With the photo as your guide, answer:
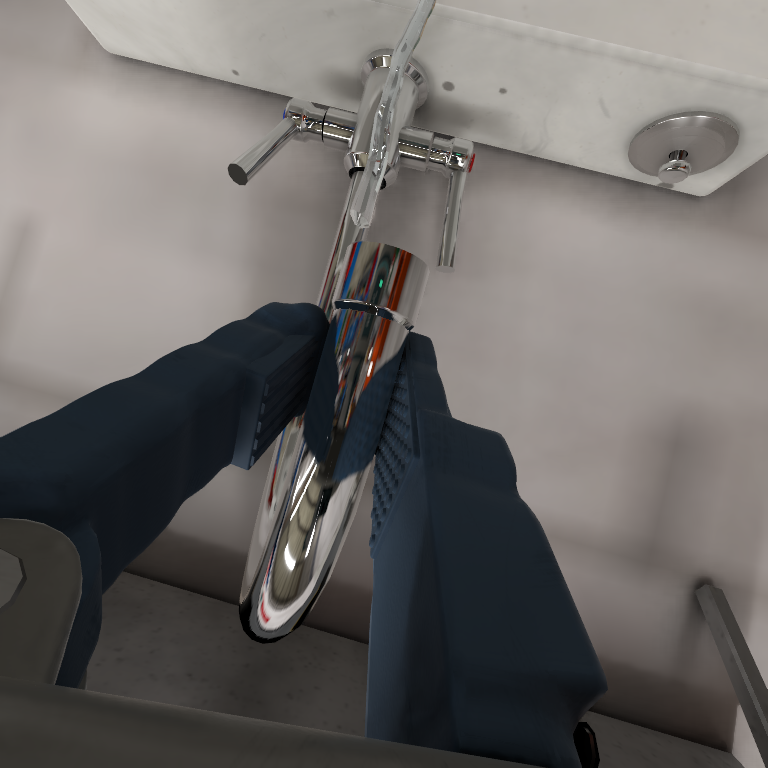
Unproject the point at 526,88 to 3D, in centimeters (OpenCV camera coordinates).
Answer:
(10.2, -21.2, 29.5)

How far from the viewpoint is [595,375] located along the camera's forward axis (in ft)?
1.158

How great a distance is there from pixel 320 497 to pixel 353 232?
0.236m

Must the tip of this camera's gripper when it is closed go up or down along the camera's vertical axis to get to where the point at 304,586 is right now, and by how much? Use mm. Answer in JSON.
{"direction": "down", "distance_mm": 64}

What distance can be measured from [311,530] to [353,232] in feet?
0.790

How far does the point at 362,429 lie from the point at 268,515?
16.4 cm

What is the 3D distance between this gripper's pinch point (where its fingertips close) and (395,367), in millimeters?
27

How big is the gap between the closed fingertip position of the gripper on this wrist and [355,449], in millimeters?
41

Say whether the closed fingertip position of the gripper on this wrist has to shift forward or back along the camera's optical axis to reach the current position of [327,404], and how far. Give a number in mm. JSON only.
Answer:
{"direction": "back", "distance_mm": 34}

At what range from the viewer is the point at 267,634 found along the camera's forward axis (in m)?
0.139

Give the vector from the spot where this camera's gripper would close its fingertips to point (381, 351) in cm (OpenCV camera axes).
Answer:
(-0.2, -0.4, -3.2)

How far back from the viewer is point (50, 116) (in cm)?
38.1

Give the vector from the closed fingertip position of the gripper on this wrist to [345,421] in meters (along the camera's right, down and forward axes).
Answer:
(-0.012, 0.015, -0.035)

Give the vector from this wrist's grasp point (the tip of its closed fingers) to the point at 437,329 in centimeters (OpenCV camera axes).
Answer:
(4.5, -4.3, 21.4)

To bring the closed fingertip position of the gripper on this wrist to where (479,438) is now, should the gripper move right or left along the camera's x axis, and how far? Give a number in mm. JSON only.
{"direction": "right", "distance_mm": 18}

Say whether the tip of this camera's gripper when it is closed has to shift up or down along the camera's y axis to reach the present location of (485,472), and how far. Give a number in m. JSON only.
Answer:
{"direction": "down", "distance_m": 0.022}

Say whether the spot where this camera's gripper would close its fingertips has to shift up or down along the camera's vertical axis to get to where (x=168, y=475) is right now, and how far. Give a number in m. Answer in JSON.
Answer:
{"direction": "down", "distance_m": 0.021}

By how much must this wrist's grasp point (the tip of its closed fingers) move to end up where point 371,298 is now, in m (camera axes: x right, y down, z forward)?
(-0.005, -0.018, -0.035)

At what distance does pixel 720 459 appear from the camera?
0.346 meters

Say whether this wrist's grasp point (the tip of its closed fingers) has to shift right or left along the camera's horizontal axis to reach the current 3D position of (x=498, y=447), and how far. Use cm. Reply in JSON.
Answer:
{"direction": "right", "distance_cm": 2.2}
